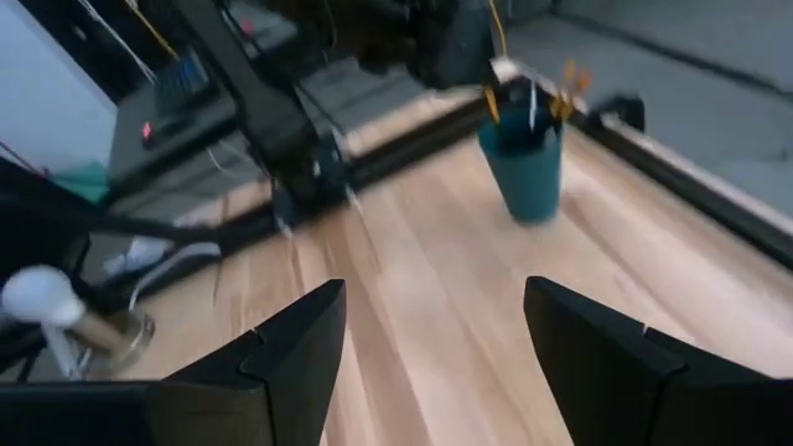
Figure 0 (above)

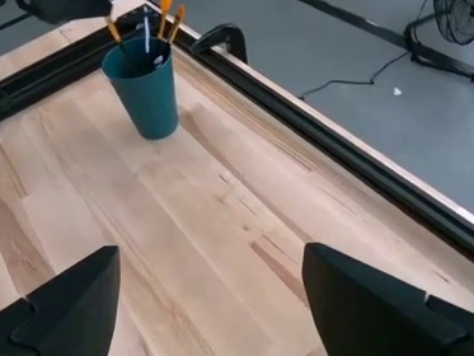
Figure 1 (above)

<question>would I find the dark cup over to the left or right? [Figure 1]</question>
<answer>Left.</answer>
